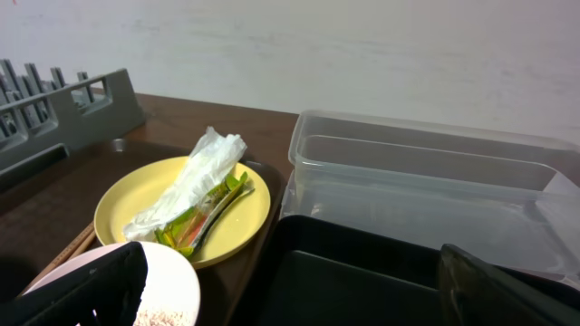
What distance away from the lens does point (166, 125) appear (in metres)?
0.53

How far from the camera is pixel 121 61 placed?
24.53 inches

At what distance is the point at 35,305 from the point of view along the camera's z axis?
6.1 centimetres

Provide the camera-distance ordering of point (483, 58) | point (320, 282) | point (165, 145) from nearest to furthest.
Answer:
point (320, 282)
point (165, 145)
point (483, 58)

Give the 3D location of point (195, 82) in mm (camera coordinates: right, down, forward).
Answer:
(-194, -166, 618)

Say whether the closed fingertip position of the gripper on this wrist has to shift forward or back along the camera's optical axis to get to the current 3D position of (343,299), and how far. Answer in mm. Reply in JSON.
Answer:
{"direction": "forward", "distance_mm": 166}

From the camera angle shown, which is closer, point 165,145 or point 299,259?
point 299,259

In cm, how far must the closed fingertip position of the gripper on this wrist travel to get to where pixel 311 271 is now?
20.3

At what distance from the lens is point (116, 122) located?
473 millimetres

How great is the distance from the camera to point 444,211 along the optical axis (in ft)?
1.10

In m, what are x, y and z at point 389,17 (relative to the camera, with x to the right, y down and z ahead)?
(0.172, -0.243, 0.492)

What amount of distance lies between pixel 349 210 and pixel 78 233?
29.0cm

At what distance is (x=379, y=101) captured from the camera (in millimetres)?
567

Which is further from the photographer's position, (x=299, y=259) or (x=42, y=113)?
(x=42, y=113)

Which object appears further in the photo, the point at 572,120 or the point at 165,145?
the point at 572,120

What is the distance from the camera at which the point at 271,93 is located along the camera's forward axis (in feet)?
1.97

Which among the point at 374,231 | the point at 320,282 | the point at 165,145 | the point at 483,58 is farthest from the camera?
the point at 483,58

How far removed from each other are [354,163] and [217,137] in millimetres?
190

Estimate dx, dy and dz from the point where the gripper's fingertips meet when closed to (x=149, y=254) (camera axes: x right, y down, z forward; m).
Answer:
(-0.112, 0.041, 0.142)

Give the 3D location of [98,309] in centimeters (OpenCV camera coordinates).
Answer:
(-4.7, 3.7, 7.3)

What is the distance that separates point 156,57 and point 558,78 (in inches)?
29.21

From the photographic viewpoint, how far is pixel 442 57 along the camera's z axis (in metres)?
0.51

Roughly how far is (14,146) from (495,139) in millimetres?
560

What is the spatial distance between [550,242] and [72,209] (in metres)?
0.52

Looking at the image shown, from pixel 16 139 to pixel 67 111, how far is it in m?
0.07

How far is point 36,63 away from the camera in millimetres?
663

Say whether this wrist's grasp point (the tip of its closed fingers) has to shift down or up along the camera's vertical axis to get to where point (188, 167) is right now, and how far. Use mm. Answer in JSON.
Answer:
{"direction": "up", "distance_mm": 27}
